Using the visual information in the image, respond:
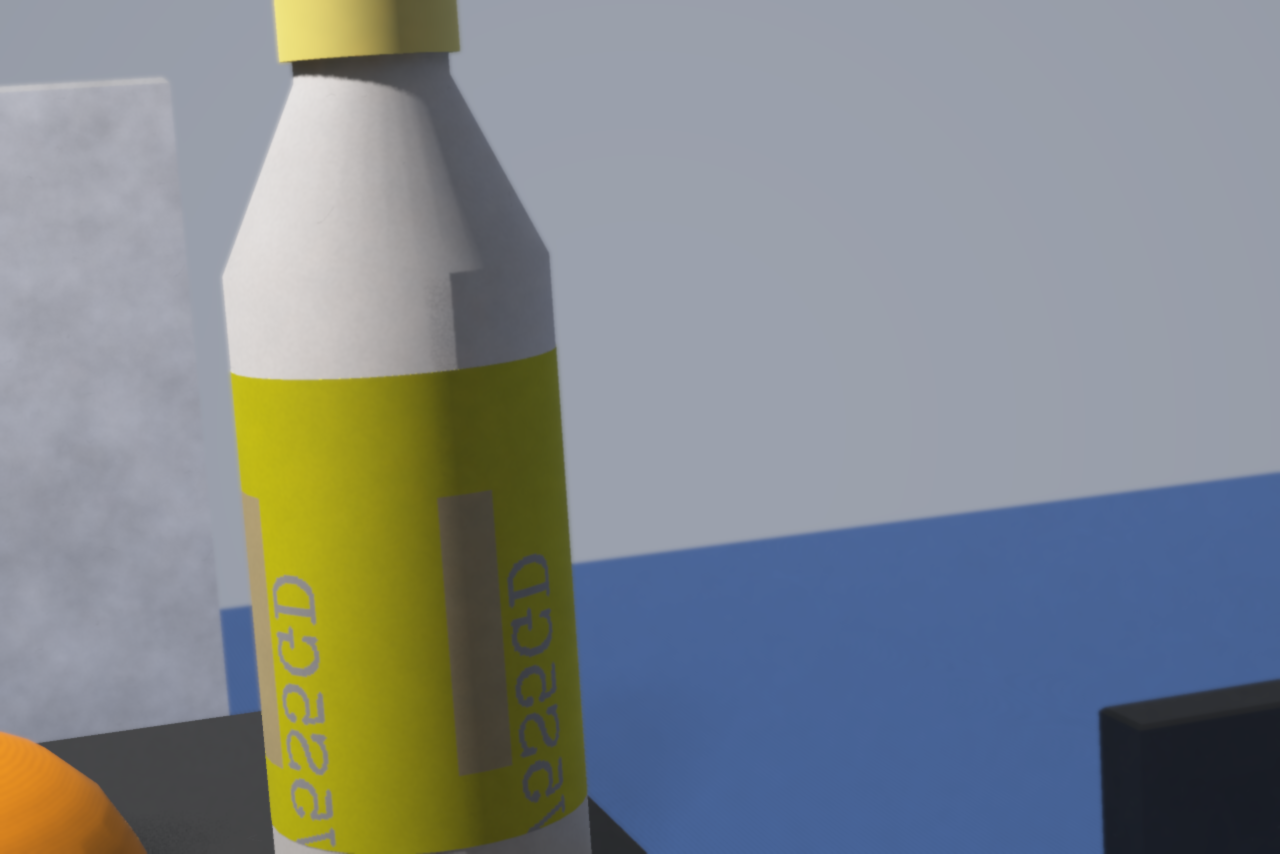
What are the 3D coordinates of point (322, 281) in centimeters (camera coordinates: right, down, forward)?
(-5.0, -2.3, 34.6)

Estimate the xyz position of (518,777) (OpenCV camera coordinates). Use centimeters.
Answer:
(-2.0, 5.8, 36.4)

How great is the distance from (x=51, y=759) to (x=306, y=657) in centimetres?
8.9

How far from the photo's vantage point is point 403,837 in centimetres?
35.9

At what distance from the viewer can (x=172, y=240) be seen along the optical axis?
4.737 ft

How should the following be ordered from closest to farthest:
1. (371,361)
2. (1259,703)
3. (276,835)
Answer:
(371,361), (276,835), (1259,703)

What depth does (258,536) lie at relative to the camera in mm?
364

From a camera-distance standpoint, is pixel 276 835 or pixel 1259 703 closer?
pixel 276 835

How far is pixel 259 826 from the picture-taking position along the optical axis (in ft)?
1.40

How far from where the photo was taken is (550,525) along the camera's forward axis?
14.46 inches

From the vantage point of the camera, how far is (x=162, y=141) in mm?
1434

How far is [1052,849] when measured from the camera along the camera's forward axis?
2.97 m

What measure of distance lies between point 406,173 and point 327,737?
9.2cm

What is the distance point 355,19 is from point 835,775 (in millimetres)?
3074

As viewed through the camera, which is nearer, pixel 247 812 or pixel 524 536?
pixel 524 536

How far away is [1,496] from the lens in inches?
56.31

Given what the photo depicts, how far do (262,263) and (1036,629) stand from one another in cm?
389.5

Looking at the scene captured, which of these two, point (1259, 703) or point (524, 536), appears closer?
point (524, 536)

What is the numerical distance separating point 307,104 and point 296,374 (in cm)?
4.4

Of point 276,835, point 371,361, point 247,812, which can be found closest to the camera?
point 371,361

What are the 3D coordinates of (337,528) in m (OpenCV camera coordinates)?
(-0.048, 0.016, 0.352)

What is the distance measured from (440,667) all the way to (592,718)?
3.42m

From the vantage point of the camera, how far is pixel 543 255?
1.202 feet
